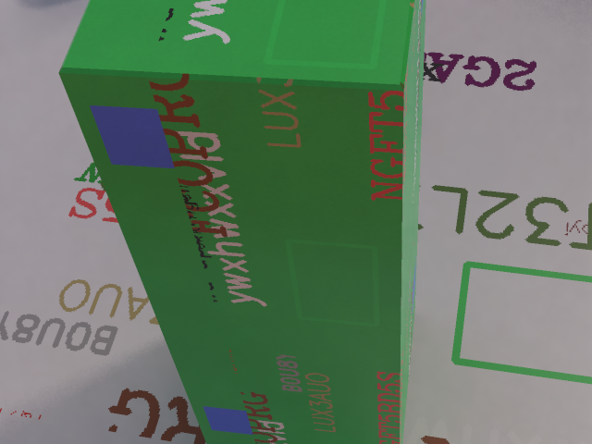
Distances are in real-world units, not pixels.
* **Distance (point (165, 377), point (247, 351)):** 10.7 cm
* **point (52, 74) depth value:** 47.3 cm
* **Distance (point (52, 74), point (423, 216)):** 20.5 cm
